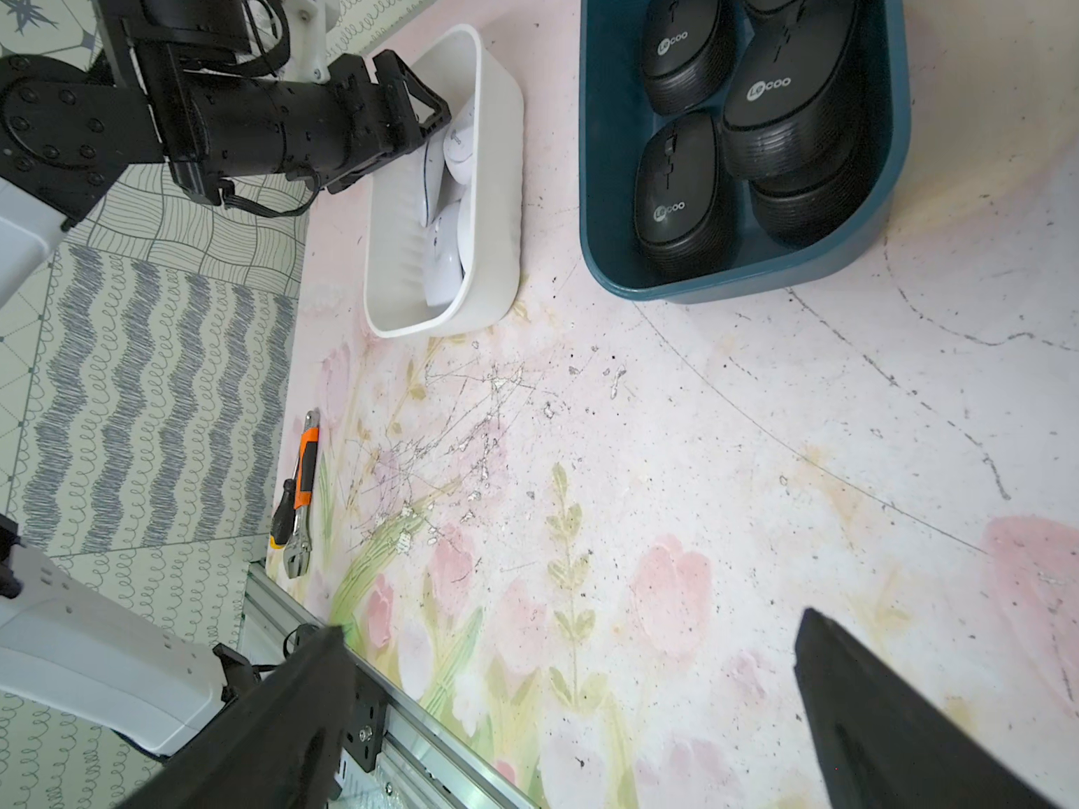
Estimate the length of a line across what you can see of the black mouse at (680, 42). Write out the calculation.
True size ≈ 6.0 cm
Edge pixels: (641, 42), (735, 42)
Size in pixels = 735 − 641 = 94 px
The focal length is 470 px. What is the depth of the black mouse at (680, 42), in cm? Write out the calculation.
Depth = focal length × true size ÷ size in pixels = 470 × 6.0 ÷ 94 = 30.0 cm
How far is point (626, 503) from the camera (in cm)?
32.0
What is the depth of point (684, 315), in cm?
30.8
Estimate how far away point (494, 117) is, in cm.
39.1
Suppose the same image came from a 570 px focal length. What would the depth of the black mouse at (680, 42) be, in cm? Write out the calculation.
Depth = focal length × true size ÷ size in pixels = 570 × 6.0 ÷ 94 = 36.4 cm
